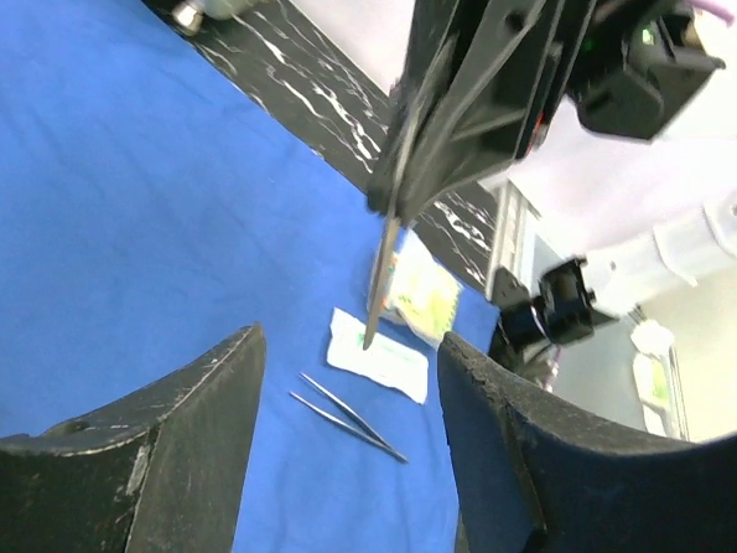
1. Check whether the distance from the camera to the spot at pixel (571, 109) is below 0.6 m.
no
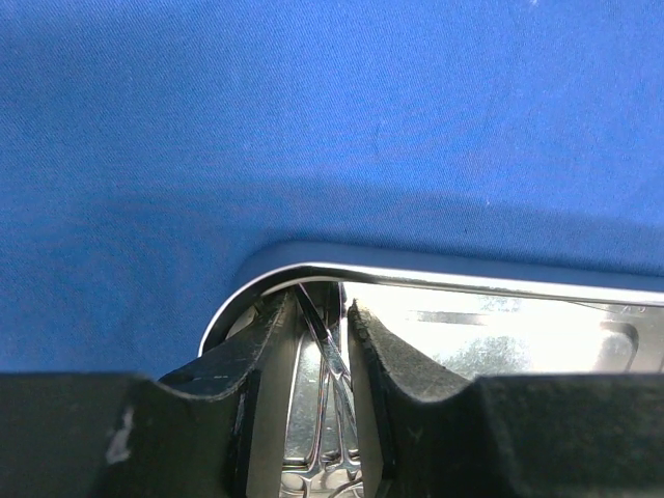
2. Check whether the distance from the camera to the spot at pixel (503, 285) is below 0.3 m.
yes
